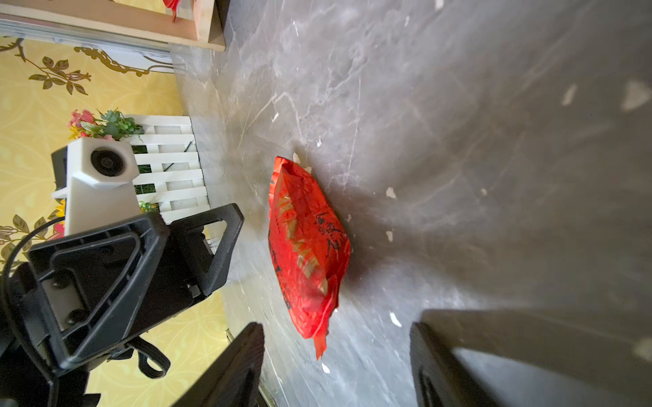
Operator: on the wrist cam picture how far up or down is the red tea bag at 309,240 from where the fingers aim
(in centimetres) No need to be exact. Answer in a sentence.
Robot: Moving 2 cm up aligns it.
Operator: What's the along-axis gap between the gripper tips and the red tea bag at 309,240? (in centimetres) No need to be exact. Tell me briefly.
Robot: 3 cm.
Operator: Before grasping the red tea bag at 309,240, should you move the gripper right? Reply YES or NO.
Robot: NO
